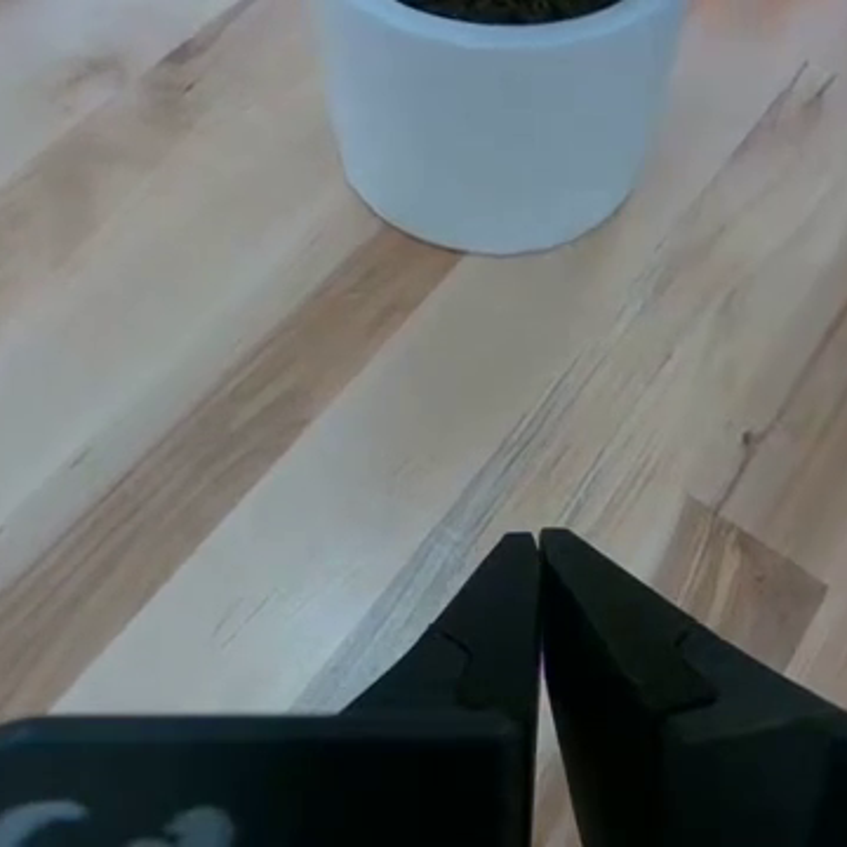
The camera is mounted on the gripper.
I need the approach-axis distance from the fingertips to the white pot near (504, 107). In inches, please. Roughly is fine. Digits only.
4
